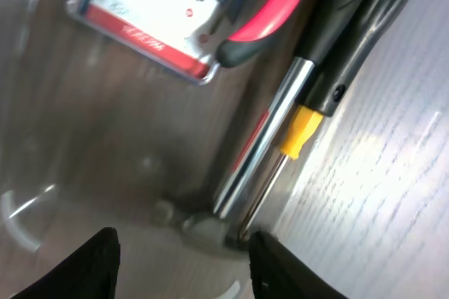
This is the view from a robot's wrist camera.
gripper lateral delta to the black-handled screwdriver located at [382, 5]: Right 7.9 cm
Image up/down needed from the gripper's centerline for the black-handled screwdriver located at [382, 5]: Up
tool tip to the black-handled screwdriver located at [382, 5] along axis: 5.2 cm
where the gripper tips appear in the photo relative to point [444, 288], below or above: Above
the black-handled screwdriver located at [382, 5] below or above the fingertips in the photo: Above
